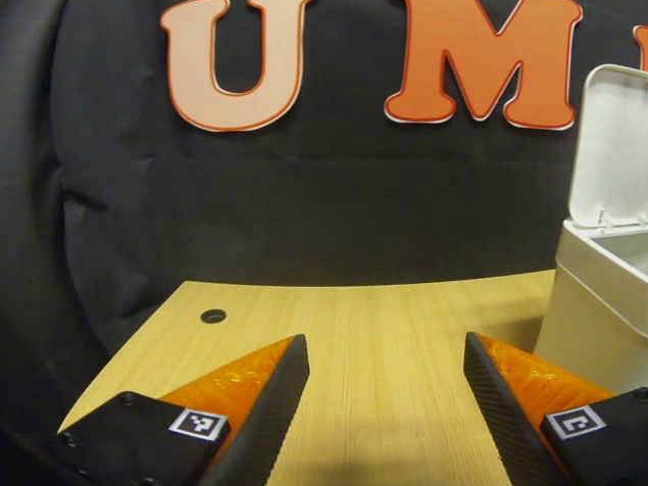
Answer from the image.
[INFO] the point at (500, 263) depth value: 59.6 cm
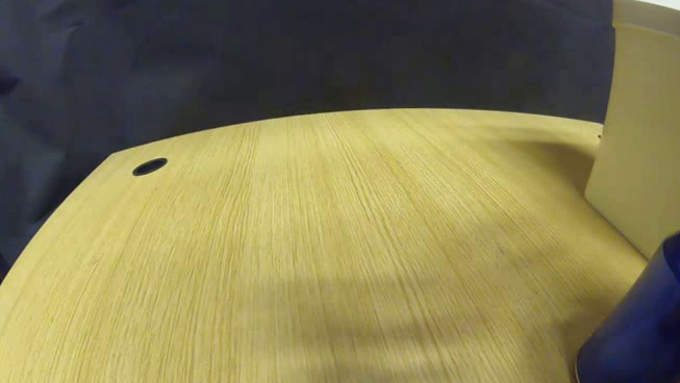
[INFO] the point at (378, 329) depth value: 18.0 cm
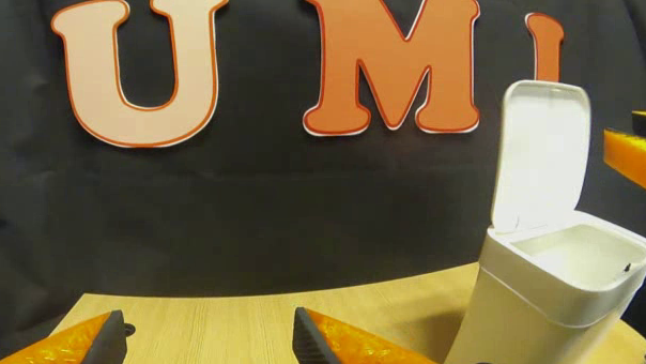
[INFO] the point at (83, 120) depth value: 43.5 cm
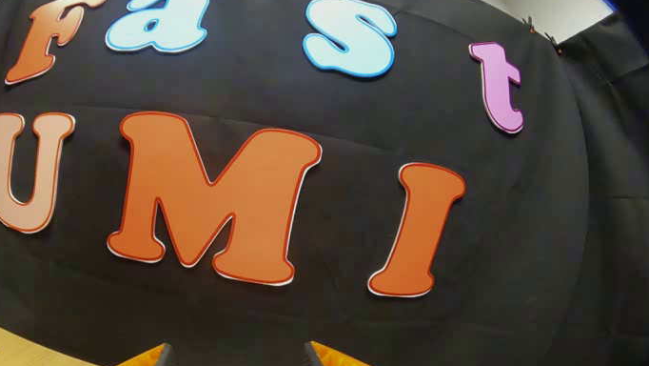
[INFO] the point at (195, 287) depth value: 47.3 cm
